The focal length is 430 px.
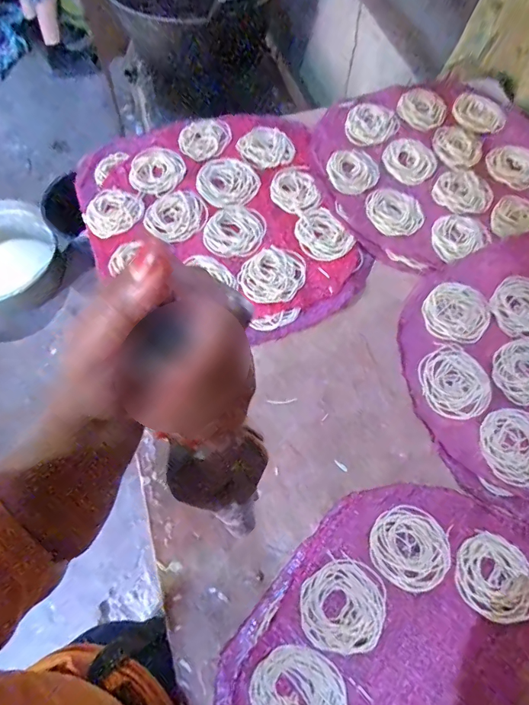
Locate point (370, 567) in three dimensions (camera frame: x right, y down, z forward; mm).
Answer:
(101, 207, 412)

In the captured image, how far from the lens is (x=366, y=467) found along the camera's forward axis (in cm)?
45.5

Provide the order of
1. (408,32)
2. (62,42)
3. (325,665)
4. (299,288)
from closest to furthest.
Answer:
(325,665) → (299,288) → (408,32) → (62,42)

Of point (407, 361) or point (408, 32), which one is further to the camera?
point (408, 32)

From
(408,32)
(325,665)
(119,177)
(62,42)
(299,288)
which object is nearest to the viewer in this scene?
(325,665)

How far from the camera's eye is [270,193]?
571 millimetres

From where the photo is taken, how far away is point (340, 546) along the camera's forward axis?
421mm

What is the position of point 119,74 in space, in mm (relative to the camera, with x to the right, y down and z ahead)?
(-438, -838, 1293)

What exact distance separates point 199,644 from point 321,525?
0.507 feet

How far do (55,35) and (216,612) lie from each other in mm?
2619

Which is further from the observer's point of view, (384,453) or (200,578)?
(384,453)

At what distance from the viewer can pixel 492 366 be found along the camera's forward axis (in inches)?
19.37

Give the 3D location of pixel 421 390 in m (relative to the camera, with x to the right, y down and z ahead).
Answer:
(0.176, 0.042, 0.479)

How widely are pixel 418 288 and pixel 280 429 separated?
0.25m

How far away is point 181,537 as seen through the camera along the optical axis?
1.405 ft

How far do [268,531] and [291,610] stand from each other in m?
0.07

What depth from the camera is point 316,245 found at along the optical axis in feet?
1.78

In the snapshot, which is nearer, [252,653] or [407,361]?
[252,653]

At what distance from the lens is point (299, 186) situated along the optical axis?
0.57 m

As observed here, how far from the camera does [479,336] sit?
0.50 meters

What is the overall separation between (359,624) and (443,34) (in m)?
1.15

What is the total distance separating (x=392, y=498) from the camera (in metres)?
0.44

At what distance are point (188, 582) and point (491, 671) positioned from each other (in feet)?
0.92
